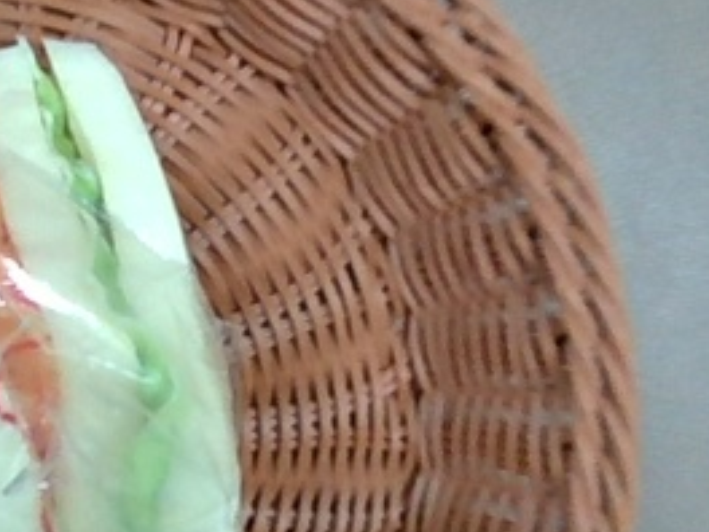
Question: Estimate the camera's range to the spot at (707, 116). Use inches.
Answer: 10.8

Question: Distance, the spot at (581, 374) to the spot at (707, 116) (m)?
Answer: 0.093

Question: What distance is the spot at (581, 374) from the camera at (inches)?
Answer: 8.6

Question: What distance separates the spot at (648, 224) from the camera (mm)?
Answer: 276

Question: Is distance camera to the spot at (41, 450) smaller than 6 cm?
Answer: no

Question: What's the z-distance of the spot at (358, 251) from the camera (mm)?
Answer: 252

